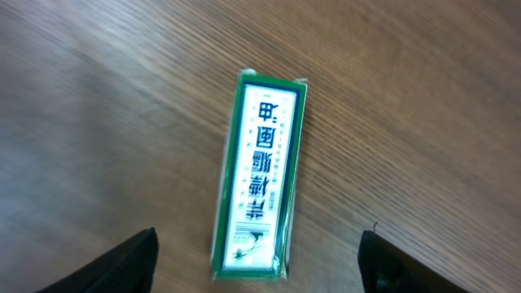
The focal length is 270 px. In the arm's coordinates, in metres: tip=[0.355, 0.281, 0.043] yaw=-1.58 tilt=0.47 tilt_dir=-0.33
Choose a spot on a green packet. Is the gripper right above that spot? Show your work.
Green packet: pixel (256, 203)
Spot straight below the gripper: (248, 222)
Gap right in the picture ≈ 0.004 m
Gap up in the picture ≈ 0.009 m
Picture right, in the arm's axes = (cos(yaw), sin(yaw)) = (cos(-1.58), sin(-1.58)) = (-0.009, -1.000)
Picture up, in the arm's axes = (-sin(yaw), cos(yaw)) = (1.000, -0.009)
Move = gap right × picture right + gap up × picture up = 0.004 × (-0.009, -1.000) + 0.009 × (1.000, -0.009) = (0.009, -0.004) m
Target = tip + move = (0.355, 0.281) + (0.009, -0.004) = (0.364, 0.277) m
Distance to move = √(0.009² + (-0.004)²) = 0.010 m
Lined up (within 0.02 m)? 0.010 < 0.02, so yes
